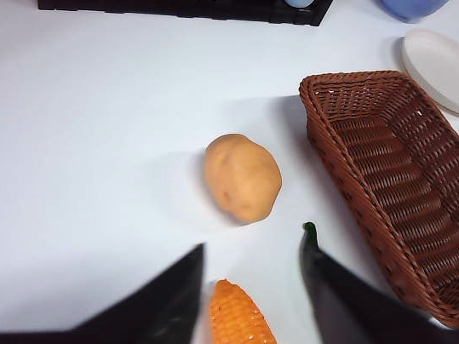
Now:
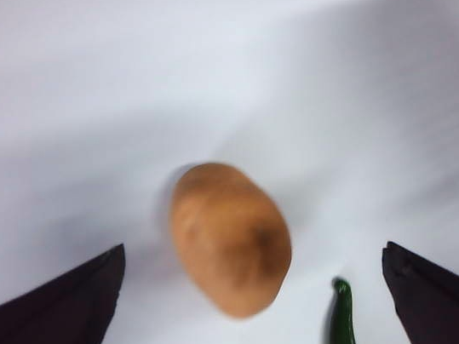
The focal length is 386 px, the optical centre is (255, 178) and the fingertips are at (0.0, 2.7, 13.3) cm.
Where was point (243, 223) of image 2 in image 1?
[256, 155]
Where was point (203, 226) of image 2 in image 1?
[233, 154]
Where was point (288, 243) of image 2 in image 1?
[280, 173]
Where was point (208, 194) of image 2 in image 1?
[234, 140]
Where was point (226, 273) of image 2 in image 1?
[248, 180]
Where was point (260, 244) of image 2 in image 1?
[266, 166]
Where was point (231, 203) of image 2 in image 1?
[248, 145]
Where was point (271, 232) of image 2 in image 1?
[271, 163]
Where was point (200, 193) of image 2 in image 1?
[228, 140]
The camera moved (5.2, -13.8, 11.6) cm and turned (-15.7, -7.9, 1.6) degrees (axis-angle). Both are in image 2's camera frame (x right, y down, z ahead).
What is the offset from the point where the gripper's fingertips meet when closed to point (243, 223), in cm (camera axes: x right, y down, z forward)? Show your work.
Same point in image 1: (256, 155)
Lens distortion: small
With the camera's turn undone = (256, 155) rotated by (15.7, 7.9, -1.6) degrees = (309, 42)
Disparity in y = 42 - 223 = -181 px
Pixels from centre = 42 - 178 = -136 px
Depth = (focal length × move down - pixels from centre × move ahead) / disparity = (386 × (-13.8) - (-136) × 11.6) / (-181) = (-5326.8 - (-1577.6)) / (-181) = -3749.2 / (-181) = 20.7 cm
Right of the camera = (x - centre x) × depth / focal length = (243 - 255) × 20.7 / 386 = -0.6 cm
Down from the camera = (y - centre y) × depth / focal length = (223 - 178) × 20.7 / 386 = 2.4 cm
Offset = (right, down, depth) - fingertips = (-0.6, 2.4, 20.7) - (0.0, 2.7, 13.3) = (-0.6, -0.3, 7.4) cm
Between the fingers? no
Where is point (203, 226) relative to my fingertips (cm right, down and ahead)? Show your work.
Same point in image 1: (233, 154)
Lens distortion: small
With the camera's turn undone = (233, 154) rotated by (15.7, 7.9, -1.6) degrees = (285, 43)
Disparity in y = 43 - 226 = -183 px
Pixels from centre = 43 - 178 = -135 px
Depth = (focal length × move down - pixels from centre × move ahead) / disparity = (386 × (-13.8) - (-135) × 11.6) / (-183) = (-5326.8 - (-1566)) / (-183) = -3760.8 / (-183) = 20.6 cm
Right of the camera = (x - centre x) × depth / focal length = (203 - 255) × 20.6 / 386 = -2.8 cm
Down from the camera = (y - centre y) × depth / focal length = (226 - 178) × 20.6 / 386 = 2.6 cm
Offset = (right, down, depth) - fingertips = (-2.8, 2.6, 20.6) - (0.0, 2.7, 13.3) = (-2.8, -0.1, 7.3) cm
Between the fingers? no
